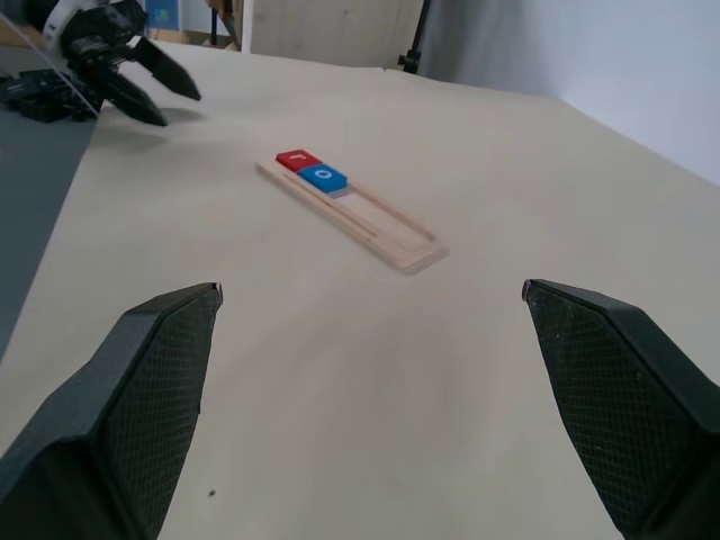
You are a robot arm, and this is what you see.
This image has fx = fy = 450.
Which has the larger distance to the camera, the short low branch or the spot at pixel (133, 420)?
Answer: not in this picture
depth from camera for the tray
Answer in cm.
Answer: 34.9cm
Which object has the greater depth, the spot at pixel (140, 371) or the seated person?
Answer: no seated person in this image
